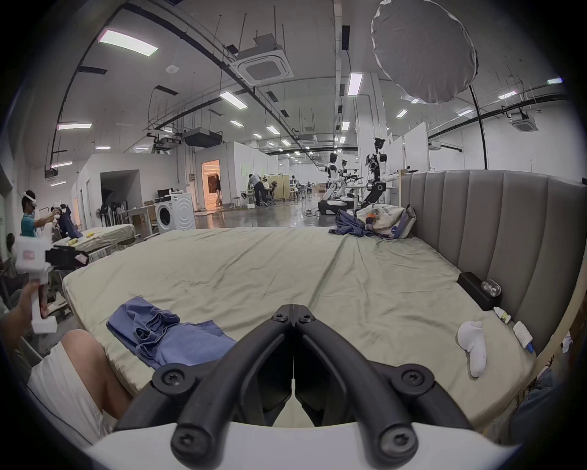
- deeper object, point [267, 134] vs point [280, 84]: point [267, 134]
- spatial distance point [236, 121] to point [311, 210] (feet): 18.7
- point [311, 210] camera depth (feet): 15.5
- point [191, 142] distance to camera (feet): 19.5
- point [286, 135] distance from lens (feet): 24.6
